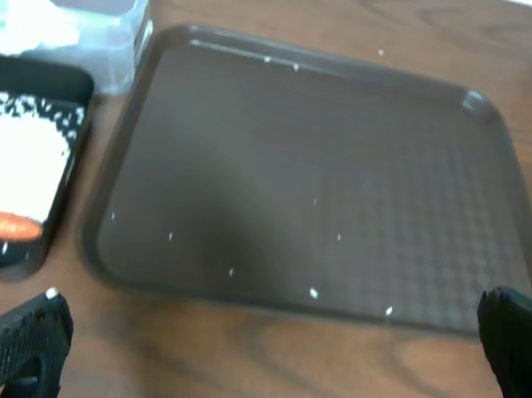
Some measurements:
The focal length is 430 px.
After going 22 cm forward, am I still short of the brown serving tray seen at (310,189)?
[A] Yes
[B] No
[A] Yes
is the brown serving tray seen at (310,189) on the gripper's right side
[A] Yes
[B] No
[A] Yes
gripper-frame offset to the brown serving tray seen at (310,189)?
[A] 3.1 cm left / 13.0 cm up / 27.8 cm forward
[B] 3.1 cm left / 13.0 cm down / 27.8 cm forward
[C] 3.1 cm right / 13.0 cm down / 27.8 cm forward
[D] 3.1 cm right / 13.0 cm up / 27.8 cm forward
[C] 3.1 cm right / 13.0 cm down / 27.8 cm forward
